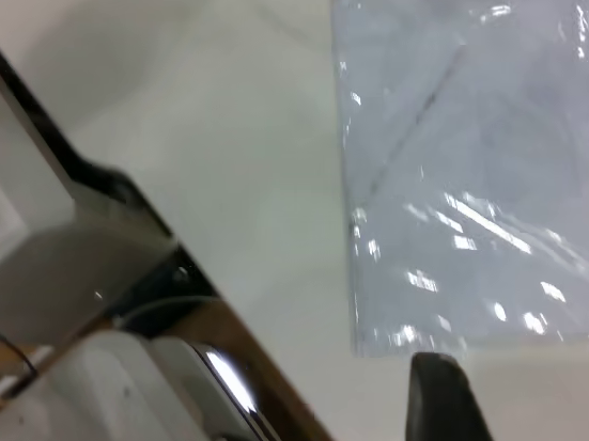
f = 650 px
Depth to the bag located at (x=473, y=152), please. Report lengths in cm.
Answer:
49.7 cm
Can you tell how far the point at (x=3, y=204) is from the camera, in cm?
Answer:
78.5 cm
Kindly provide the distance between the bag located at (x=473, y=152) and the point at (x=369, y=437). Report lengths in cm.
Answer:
22.7 cm
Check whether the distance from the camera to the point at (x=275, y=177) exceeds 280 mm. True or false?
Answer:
true
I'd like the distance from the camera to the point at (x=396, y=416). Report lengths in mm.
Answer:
486 mm
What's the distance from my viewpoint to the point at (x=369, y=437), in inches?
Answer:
19.2 in
